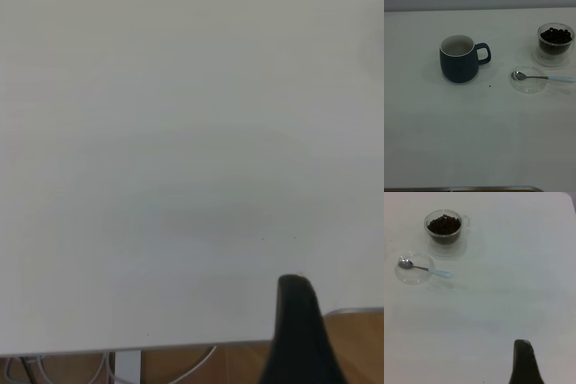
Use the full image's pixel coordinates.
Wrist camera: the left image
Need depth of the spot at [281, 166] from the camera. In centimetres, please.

51.4 centimetres

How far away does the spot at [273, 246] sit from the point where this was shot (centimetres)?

47.6 centimetres

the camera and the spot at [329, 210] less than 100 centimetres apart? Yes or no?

yes

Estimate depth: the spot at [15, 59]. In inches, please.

23.4 inches

